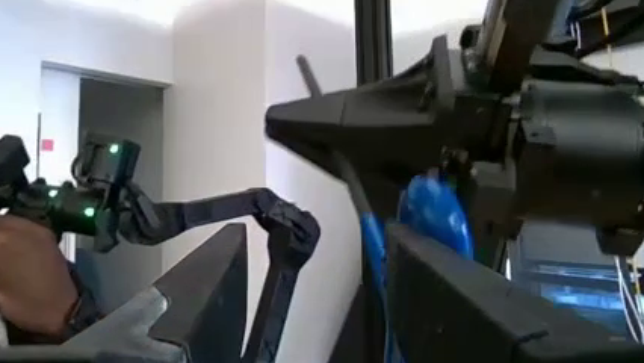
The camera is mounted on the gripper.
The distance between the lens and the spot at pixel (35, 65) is 7.0 ft.
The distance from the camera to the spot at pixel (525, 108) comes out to 0.6 ft.
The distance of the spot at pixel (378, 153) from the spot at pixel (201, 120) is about 7.8 ft.
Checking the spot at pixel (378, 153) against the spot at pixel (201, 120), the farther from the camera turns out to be the spot at pixel (201, 120).
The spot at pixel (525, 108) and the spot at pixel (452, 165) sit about 0.1 ft from each other.
